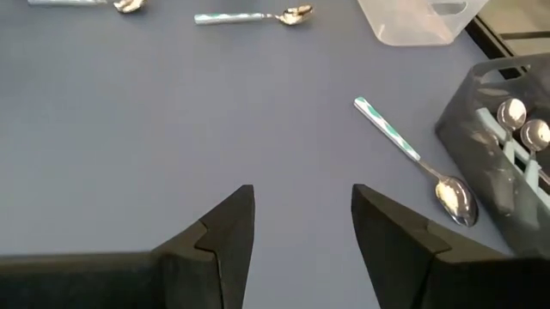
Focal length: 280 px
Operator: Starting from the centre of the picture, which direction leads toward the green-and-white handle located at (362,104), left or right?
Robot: right
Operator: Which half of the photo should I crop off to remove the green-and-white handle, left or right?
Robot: right
